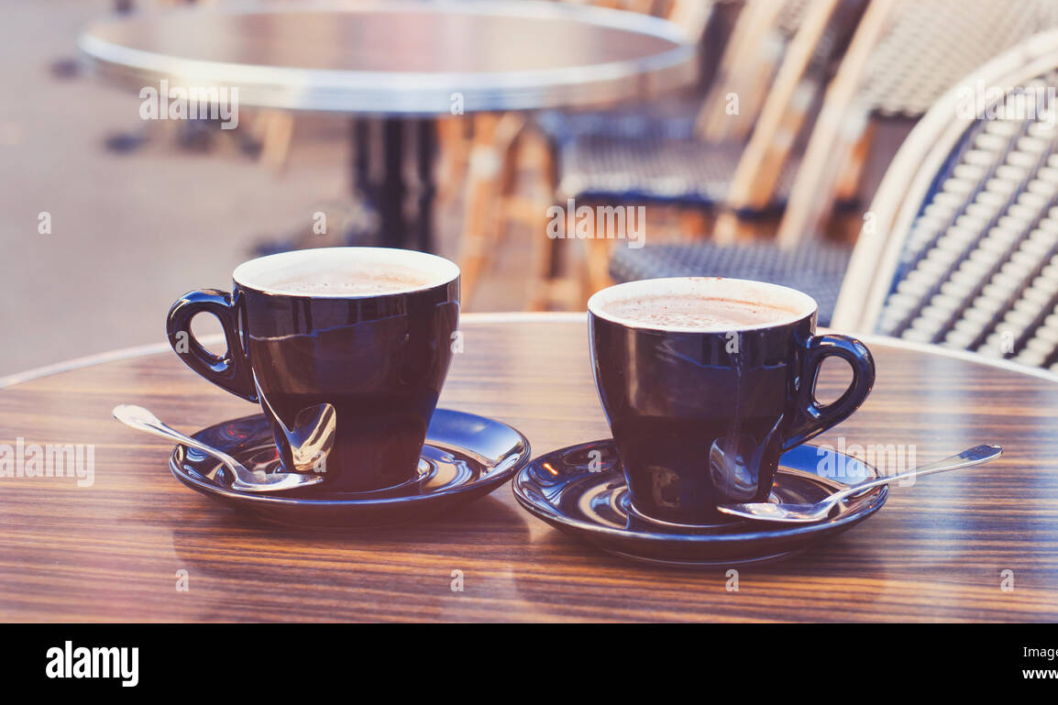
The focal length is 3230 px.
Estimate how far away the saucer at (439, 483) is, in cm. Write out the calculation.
Edge pixels: (171, 470), (530, 456)
Physical size parallel to the image plane: about 14.2 cm
Apparent size = sqrt((530 - 171)^2 + (470 - 456)^2) = 359 px
Depth = focal length * physical size / apparent size = 3230 * 14.2 / 359 = 127.8 cm
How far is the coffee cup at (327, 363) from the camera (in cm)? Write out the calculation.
Edge pixels: (165, 328), (458, 328)
Physical size parallel to the image plane: about 11.4 cm
Apparent size = 458 - 165 = 293 px
Depth = focal length * physical size / apparent size = 3230 * 11.4 / 293 = 125.7 cm
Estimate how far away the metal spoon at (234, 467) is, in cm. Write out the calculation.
Edge pixels: (114, 407), (314, 485)
Physical size parallel to the image plane: about 8.5 cm
Apparent size = sqrt((314 - 114)^2 + (485 - 407)^2) = 215 px
Depth = focal length * physical size / apparent size = 3230 * 8.5 / 215 = 127.7 cm
